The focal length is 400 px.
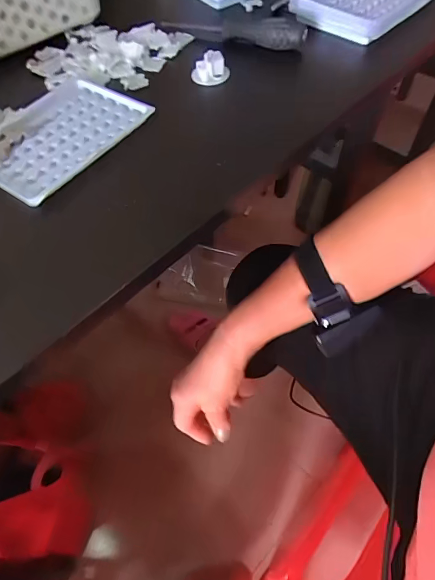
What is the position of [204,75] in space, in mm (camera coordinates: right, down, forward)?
(-12, -187, 353)

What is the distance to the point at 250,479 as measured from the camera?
997 millimetres

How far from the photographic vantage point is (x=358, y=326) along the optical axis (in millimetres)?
404

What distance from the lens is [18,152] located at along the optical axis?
308 mm

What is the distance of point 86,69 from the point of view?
0.368m

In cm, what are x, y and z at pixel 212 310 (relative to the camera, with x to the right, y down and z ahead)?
(-1.4, 5.8, 110.0)

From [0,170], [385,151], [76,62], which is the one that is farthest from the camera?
[385,151]

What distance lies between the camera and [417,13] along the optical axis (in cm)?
40.4

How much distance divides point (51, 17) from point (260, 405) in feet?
2.794

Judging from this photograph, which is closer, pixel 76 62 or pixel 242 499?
pixel 76 62

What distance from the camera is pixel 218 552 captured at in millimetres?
963

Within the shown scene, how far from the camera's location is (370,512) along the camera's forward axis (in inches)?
27.83

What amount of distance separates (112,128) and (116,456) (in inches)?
34.35

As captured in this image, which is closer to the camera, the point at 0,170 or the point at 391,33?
the point at 0,170

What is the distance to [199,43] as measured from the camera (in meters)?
0.397

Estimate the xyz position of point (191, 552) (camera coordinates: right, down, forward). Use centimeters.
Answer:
(-6.4, 64.2, 95.9)

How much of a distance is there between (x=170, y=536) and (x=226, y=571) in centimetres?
30.0

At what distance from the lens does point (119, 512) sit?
963 mm

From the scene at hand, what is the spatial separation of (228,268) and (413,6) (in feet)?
2.417

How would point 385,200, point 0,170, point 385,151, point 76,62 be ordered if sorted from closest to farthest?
point 0,170 → point 385,200 → point 76,62 → point 385,151

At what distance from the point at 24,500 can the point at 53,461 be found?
66mm

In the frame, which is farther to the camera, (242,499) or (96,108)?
(242,499)

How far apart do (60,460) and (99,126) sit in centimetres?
55.2
